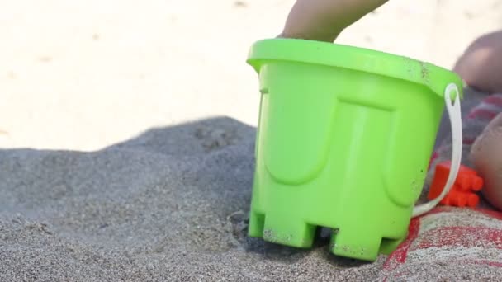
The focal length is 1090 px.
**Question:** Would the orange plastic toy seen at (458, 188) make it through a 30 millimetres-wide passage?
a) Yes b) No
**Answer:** b

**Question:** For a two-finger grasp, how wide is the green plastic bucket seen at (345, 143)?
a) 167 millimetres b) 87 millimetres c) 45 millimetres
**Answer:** a

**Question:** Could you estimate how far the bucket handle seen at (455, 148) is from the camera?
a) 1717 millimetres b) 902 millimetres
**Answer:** b

